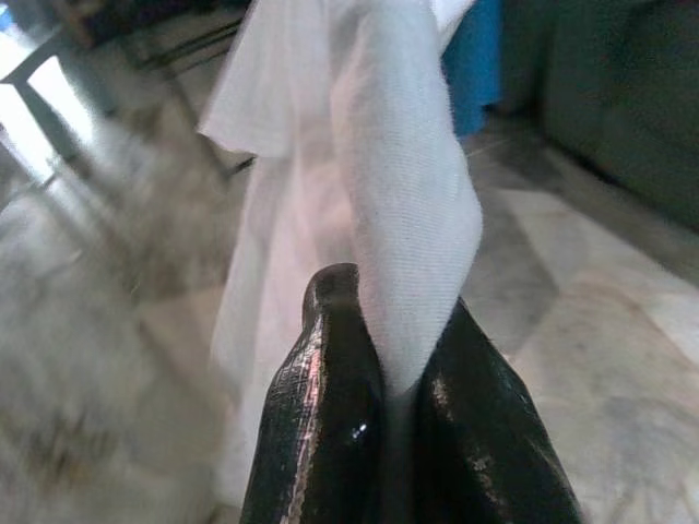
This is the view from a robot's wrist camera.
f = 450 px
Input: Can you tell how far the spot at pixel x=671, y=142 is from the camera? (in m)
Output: 0.838 m
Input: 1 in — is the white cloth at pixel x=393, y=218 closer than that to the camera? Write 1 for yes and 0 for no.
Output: 0
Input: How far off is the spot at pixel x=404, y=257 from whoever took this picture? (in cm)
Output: 6.2 cm
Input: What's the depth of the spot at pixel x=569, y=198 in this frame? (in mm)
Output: 1018 mm
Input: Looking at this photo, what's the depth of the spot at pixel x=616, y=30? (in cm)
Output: 84.0 cm
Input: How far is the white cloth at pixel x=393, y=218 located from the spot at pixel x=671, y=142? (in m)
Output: 1.004 m
